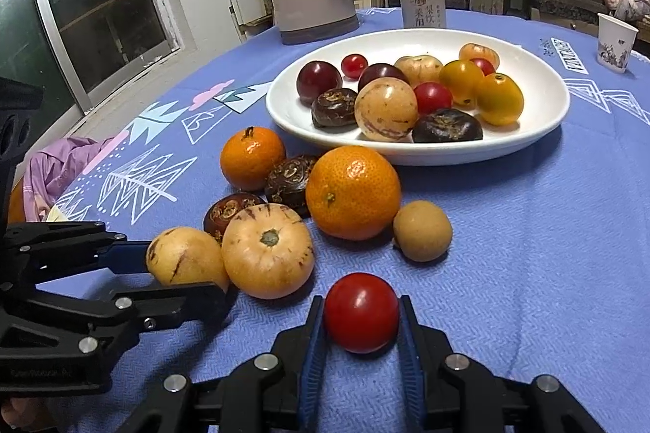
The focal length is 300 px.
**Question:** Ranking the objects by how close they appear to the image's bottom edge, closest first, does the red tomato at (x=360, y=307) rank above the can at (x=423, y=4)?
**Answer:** Yes.

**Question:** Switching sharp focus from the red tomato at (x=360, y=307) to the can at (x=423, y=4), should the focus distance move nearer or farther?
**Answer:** Farther.

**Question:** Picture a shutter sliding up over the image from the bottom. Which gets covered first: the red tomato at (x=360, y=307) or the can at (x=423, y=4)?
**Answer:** The red tomato.

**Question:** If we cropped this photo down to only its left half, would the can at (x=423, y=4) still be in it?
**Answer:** No.

